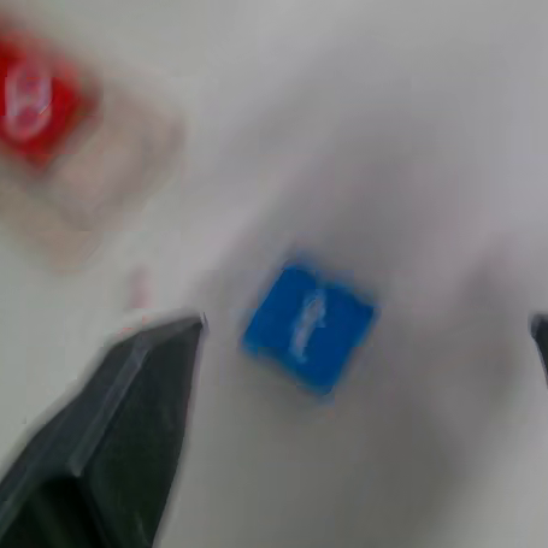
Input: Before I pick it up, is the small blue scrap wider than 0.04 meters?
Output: No
